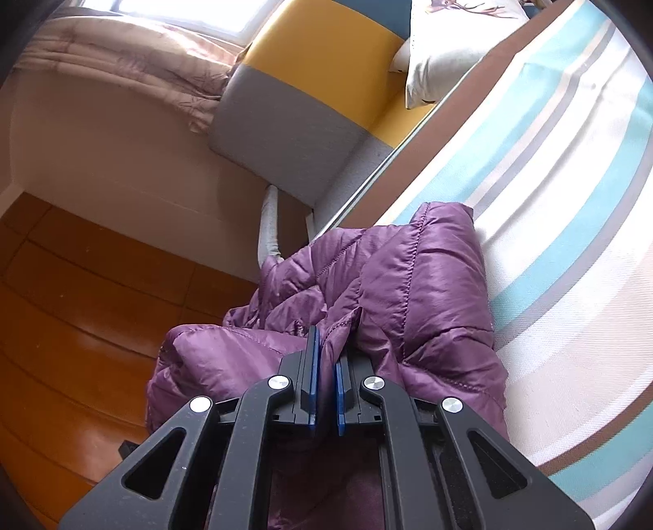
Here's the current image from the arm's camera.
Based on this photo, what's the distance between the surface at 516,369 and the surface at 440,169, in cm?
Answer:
I get 15.8 cm.
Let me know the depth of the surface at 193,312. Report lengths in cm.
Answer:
Around 132.5 cm.
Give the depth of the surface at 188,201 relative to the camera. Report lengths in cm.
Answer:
Roughly 125.5 cm from the viewpoint.
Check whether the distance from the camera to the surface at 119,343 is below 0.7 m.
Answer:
no
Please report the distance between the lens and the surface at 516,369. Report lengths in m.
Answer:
I'd say 0.093 m.
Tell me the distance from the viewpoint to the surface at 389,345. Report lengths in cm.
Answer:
Depth: 10.7 cm.
